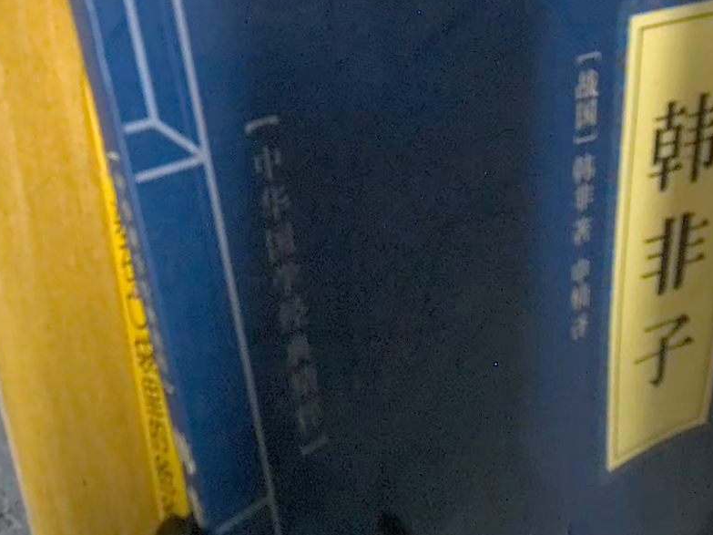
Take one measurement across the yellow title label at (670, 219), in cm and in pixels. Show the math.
True size ≈ 8.9 cm
Opposite edges: (637, 455), (701, 2)
Apparent size = √((701 - 637)² + (455 - 2)²) = 457 px
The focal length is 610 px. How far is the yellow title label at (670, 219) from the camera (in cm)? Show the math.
Distance = focal length × true size / apparent size = 610 × 8.9 / 457 = 11.9 cm
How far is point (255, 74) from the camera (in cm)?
7.7
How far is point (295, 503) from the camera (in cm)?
9.0
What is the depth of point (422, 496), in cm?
10.3
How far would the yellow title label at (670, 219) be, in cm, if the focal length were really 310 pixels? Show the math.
Distance = focal length × true size / apparent size = 310 × 8.9 / 457 = 6.0 cm
